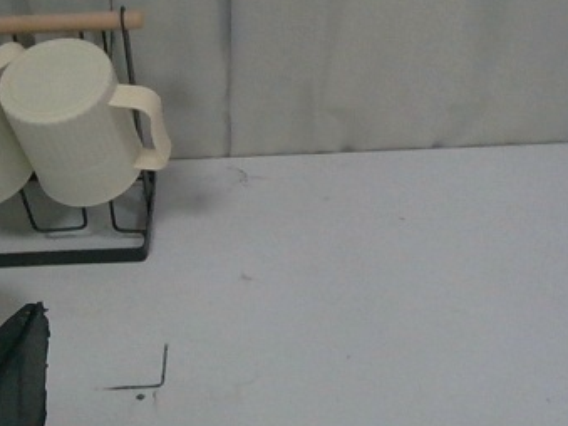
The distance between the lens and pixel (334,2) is 0.53 m.
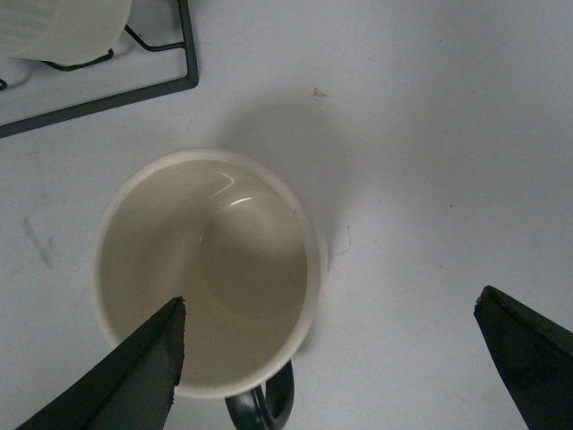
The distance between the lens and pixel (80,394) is 0.07 m.
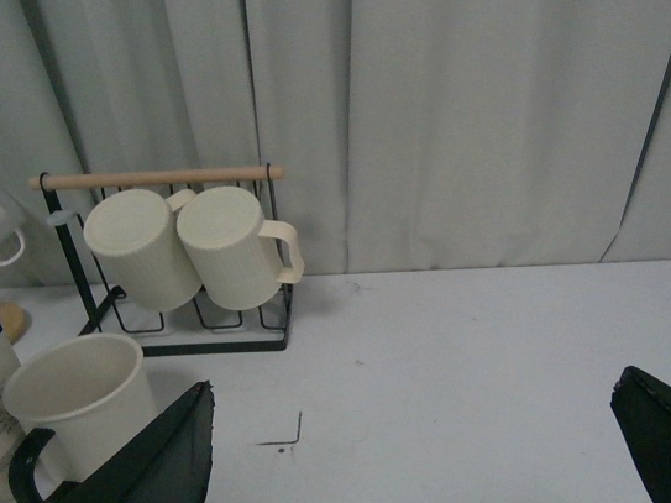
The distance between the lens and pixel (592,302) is 0.57 m.
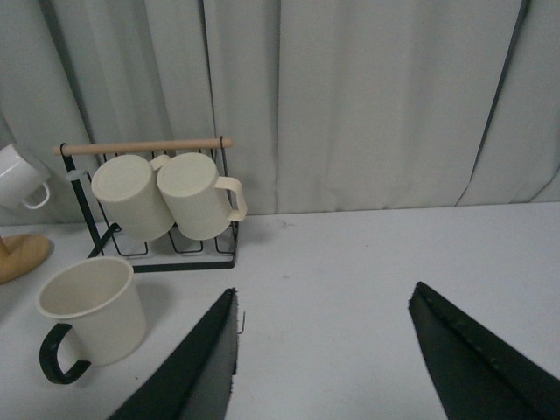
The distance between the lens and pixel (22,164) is 0.48 m.
